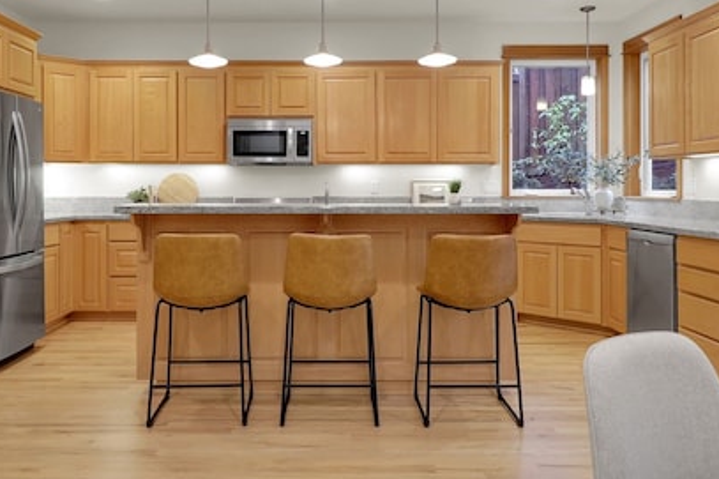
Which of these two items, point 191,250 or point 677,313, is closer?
point 191,250

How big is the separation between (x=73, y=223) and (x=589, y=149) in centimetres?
480

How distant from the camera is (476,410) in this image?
3.50 meters

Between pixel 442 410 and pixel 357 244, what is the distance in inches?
39.7

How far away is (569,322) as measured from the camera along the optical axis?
5.64 metres

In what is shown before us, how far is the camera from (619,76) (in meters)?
6.20

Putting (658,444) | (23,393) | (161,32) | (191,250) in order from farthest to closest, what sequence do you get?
(161,32), (23,393), (191,250), (658,444)

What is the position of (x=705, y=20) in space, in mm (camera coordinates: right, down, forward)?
(2174, -1382, 4186)

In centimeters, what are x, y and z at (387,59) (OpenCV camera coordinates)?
(27, -172, 621)

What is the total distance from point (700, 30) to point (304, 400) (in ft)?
11.0

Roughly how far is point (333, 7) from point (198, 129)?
163 centimetres

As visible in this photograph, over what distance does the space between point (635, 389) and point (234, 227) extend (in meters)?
2.73

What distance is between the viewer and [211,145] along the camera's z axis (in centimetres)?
595

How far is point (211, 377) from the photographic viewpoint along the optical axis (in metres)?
3.67

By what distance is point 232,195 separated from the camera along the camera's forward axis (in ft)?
20.8

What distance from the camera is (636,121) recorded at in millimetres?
6082

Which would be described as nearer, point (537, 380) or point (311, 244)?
point (311, 244)

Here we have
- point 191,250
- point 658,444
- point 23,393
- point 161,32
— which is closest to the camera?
point 658,444

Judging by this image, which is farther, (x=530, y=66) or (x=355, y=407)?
(x=530, y=66)

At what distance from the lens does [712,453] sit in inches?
48.0

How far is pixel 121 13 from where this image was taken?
5.83 m

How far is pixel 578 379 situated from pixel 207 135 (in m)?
3.73

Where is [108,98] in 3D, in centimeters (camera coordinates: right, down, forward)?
(-230, -130, 588)
